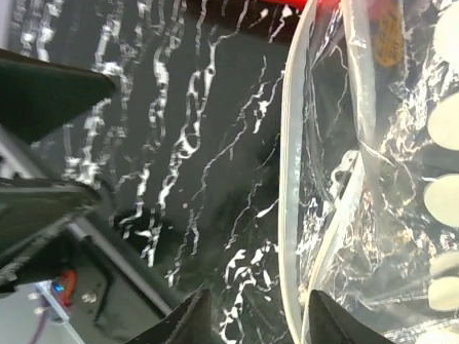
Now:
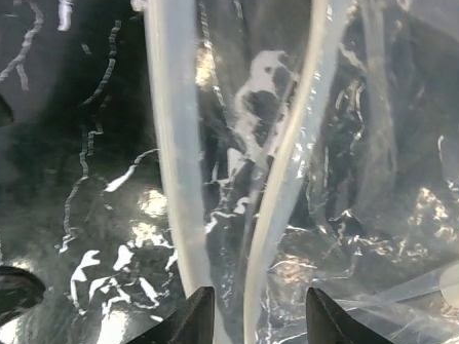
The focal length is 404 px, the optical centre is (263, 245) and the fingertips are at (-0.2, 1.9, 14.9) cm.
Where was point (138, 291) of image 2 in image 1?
[261, 278]
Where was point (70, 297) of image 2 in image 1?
[224, 276]
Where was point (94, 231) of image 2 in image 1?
[246, 238]
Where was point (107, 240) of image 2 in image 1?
[251, 245]
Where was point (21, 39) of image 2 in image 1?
[235, 136]
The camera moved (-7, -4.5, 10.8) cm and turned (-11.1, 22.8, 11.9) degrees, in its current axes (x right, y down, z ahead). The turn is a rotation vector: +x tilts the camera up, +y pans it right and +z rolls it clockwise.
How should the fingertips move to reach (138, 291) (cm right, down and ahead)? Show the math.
Same point in image 1: (261, 278)
Lens distortion: small
With the camera's turn undone = (261, 278) rotated by (11.1, -22.8, -11.9) degrees = (90, 216)
Shift in y = 216 − 291 = -75 px
Pixels from centre = 216 − 245 = -29 px
Depth = (focal length × move down − pixels from centre × move ahead) ÷ shift = (404 × (-4.5) − (-29) × 10.8) ÷ (-75) = (-1818 − (-313.2)) ÷ (-75) = -1504.8 ÷ (-75) = 20.1 cm
Right of the camera = (x − centre x) × depth ÷ focal length = (138 − 263) × 20.1 ÷ 404 = -6.2 cm
Down from the camera = (y − centre y) × depth ÷ focal length = (291 − 245) × 20.1 ÷ 404 = 2.3 cm
Offset = (right, down, depth) − fingertips = (-6.2, 2.3, 20.1) − (-0.2, 1.9, 14.9) = (-6.0, 0.4, 5.2) cm
Between the fingers? no
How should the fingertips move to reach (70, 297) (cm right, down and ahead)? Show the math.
Same point in image 1: (224, 276)
Lens distortion: small
With the camera's turn undone = (224, 276) rotated by (11.1, -22.8, -11.9) degrees = (46, 223)
Shift in y = 223 − 297 = -74 px
Pixels from centre = 223 − 245 = -22 px
Depth = (focal length × move down − pixels from centre × move ahead) ÷ shift = (404 × (-4.5) − (-22) × 10.8) ÷ (-74) = (-1818 − (-237.6)) ÷ (-74) = -1580.4 ÷ (-74) = 21.4 cm
Right of the camera ≈ -10.4 cm
Down from the camera ≈ 2.8 cm
Offset = (right, down, depth) − fingertips = (-10.4, 2.8, 21.4) − (-0.2, 1.9, 14.9) = (-10.2, 0.9, 6.5) cm
Between the fingers? no
